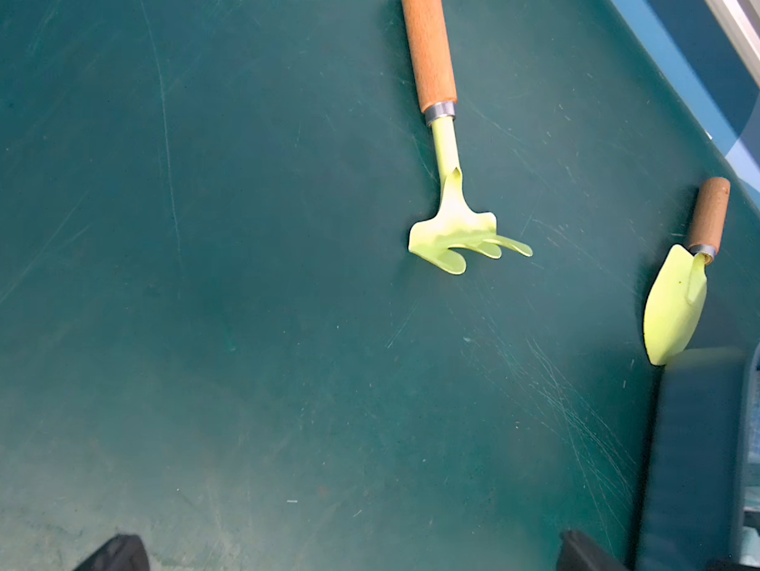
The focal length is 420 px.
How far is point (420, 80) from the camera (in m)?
0.25
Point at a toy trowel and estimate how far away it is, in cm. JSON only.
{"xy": [679, 288], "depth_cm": 34.6}
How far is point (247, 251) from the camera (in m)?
0.21
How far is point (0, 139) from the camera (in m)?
0.17
